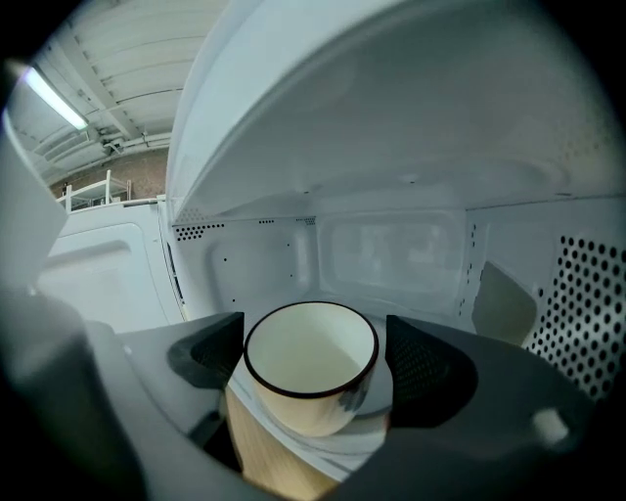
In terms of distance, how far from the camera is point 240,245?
0.656ft

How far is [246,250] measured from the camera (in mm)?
211

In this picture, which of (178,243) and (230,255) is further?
(230,255)

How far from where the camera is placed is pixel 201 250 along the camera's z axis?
15.1cm

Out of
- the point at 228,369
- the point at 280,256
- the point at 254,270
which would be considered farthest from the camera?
the point at 280,256

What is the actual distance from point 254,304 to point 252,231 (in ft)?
0.385

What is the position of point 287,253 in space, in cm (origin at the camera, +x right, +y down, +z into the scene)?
(-5.1, 1.1, 28.6)

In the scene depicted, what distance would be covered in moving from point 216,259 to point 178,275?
0.050 m

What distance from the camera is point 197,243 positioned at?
145 mm

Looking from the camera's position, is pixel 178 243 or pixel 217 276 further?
pixel 217 276

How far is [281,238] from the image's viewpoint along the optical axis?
0.270m

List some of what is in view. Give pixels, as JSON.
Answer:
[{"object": "cream cup", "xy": [310, 377]}]

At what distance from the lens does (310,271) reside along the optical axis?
0.325m

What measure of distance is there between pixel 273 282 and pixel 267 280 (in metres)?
0.015

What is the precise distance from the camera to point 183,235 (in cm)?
13.0

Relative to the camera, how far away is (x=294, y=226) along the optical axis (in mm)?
291

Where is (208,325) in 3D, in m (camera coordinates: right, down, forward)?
(-0.055, 0.041, 0.064)

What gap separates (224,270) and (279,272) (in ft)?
0.355
